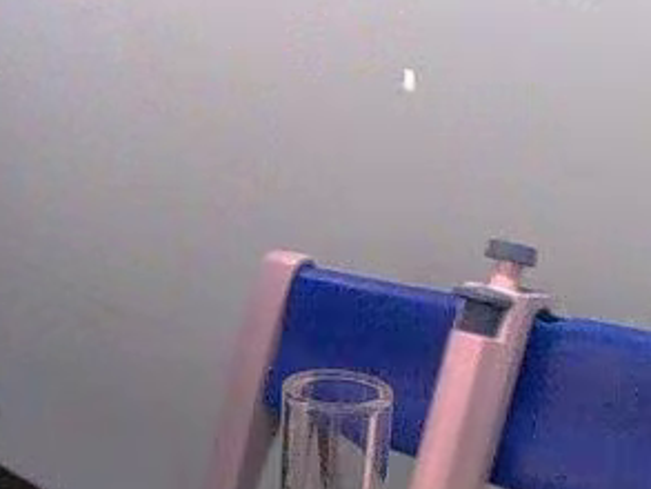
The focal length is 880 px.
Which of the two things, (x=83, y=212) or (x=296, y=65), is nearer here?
(x=296, y=65)

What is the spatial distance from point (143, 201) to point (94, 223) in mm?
65

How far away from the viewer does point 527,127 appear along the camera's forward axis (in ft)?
1.479

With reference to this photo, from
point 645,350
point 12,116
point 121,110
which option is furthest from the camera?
point 12,116

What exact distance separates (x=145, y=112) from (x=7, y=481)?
37.7 centimetres

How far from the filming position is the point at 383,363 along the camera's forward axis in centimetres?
37.1

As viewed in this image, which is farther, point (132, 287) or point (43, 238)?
point (43, 238)

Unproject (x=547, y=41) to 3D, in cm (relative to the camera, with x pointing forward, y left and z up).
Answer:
(44.2, -10.7, 9.8)

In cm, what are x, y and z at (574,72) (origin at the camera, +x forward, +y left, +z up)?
(43.4, -11.8, 8.1)

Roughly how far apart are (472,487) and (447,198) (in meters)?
0.203

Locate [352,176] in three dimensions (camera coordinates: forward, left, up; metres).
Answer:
(0.524, -0.015, 0.039)

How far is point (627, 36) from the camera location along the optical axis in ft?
1.369

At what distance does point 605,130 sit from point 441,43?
0.340 feet

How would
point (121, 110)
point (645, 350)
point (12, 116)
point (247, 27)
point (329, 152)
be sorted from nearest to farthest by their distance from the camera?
point (645, 350) → point (329, 152) → point (247, 27) → point (121, 110) → point (12, 116)

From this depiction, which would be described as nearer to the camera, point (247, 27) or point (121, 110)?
point (247, 27)

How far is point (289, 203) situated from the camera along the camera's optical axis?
0.558m

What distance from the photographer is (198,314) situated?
24.47 inches

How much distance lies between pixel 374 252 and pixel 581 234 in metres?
0.126

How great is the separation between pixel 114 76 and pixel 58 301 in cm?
20.0

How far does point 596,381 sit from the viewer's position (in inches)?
12.34

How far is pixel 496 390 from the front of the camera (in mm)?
315

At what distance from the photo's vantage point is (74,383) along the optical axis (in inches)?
28.67

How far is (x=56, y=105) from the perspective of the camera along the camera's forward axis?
0.709m
